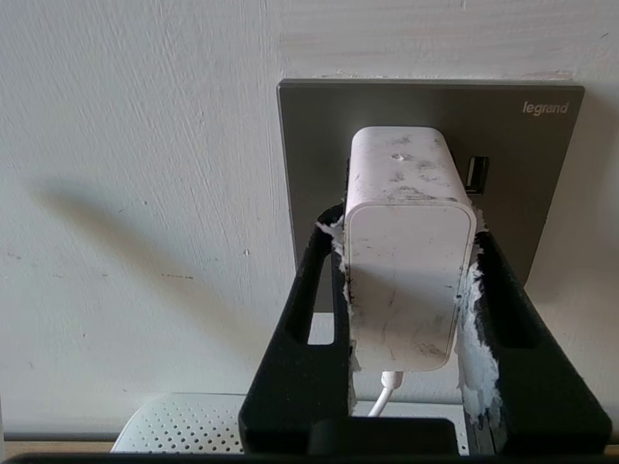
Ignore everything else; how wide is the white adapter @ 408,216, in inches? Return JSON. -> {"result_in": 1.2}
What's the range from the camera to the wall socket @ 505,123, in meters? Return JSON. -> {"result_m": 0.128}
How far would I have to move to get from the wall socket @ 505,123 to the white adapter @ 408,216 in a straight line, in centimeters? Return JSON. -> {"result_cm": 5.6}
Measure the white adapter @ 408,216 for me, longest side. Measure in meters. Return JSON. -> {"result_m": 0.072}
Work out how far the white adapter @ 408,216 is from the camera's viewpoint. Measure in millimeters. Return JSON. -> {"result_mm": 96}
